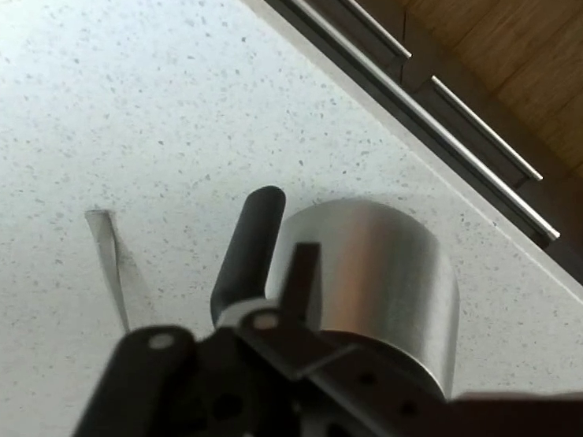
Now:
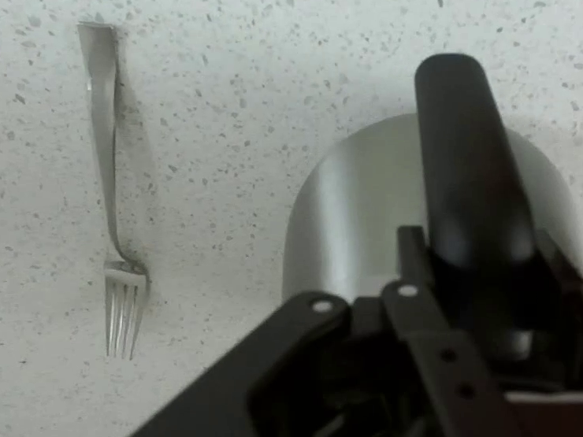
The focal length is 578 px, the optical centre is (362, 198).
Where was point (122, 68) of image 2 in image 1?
[116, 233]
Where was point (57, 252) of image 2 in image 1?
[100, 355]
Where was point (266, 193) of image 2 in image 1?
hidden
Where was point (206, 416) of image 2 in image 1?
on the gripper
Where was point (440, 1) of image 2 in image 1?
[300, 162]
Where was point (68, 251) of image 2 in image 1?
[107, 354]
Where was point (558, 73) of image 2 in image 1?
[392, 192]
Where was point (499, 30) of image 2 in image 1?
[343, 172]
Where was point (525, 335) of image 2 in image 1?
moved
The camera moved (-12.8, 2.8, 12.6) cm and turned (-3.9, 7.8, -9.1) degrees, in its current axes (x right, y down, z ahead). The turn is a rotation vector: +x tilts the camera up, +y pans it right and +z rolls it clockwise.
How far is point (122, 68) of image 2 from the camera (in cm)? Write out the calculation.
Same point in image 1: (116, 233)
Lens distortion: small
With the camera's turn undone = (116, 233) rotated by (3.9, -7.8, 9.1) degrees = (17, 146)
Disparity in x = 17 − 122 = -105 px
Pixels from centre = 17 − 362 = -345 px
Depth = (focal length × move right − pixels from centre × move ahead) / disparity = (578 × (-12.8) − (-345) × 12.6) / (-105) = (-7398.4 − (-4347)) / (-105) = -3051.4 / (-105) = 29.1 cm
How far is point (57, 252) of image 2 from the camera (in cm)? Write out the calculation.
Same point in image 1: (100, 355)
Lens distortion: small
With the camera's turn undone = (100, 355) rotated by (3.9, -7.8, 9.1) degrees = (-17, 272)
Disparity in x = -17 − 57 = -74 px
Pixels from centre = -17 − 362 = -379 px
Depth = (focal length × move right − pixels from centre × move ahead) / disparity = (578 × (-12.8) − (-379) × 12.6) / (-74) = (-7398.4 − (-4775.4)) / (-74) = -2623 / (-74) = 35.4 cm
